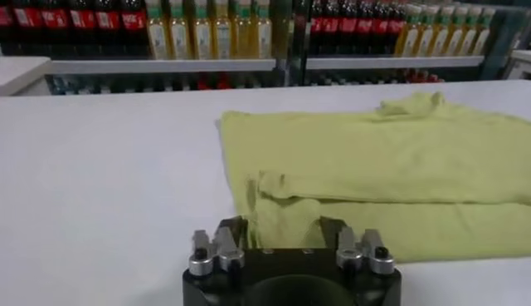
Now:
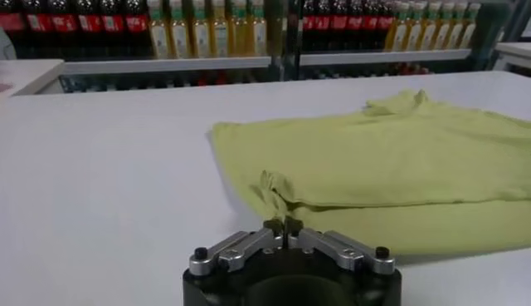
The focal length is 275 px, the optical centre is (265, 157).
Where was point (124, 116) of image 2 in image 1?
[109, 124]
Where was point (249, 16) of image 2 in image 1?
[253, 16]
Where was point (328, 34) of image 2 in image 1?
[336, 37]
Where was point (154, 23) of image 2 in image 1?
[152, 21]
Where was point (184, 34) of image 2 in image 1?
[184, 33]
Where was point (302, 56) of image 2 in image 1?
[308, 59]
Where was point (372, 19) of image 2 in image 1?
[383, 22]
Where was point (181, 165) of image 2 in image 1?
[173, 188]
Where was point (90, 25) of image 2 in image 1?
[83, 21]
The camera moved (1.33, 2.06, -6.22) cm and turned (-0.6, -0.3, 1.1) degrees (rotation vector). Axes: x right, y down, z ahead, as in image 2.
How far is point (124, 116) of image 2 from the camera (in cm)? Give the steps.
In image 1: (109, 124)
Lens distortion: small
Without the rotation = (109, 124) rotated by (0.6, 0.3, -1.1) degrees = (110, 124)
Shift in x = 110 - 124 = -14 px
Pixels from centre = 110 - 265 = -155 px
Depth = (focal length * move right - pixels from centre * move ahead) / shift = (275 * 1.33 - (-155) * (-6.22)) / (-14) = (365.75 - 964.1) / (-14) = -598.35 / (-14) = 42.7 cm
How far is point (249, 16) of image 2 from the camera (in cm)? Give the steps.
In image 1: (253, 16)
Lens distortion: small
Without the rotation = (253, 16) rotated by (0.6, 0.3, -1.1) degrees = (252, 13)
Shift in x = 252 - 249 = 3 px, too small to triangulate
Depth ~ 100.4 cm
